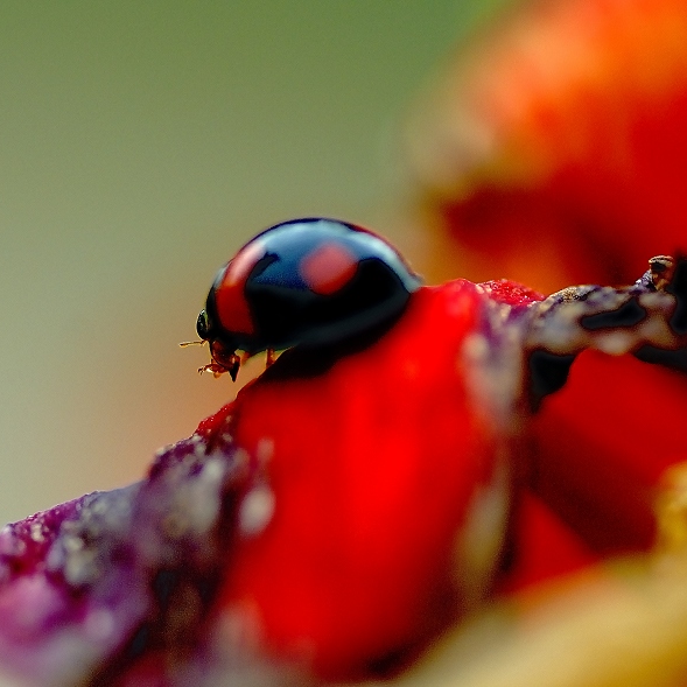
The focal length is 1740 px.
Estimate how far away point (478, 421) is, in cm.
4.5
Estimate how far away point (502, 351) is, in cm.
4.6
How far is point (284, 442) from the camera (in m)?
0.047
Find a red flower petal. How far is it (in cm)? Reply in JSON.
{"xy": [370, 495], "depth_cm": 4.5}
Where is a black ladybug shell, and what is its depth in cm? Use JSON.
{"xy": [307, 288], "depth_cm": 4.8}
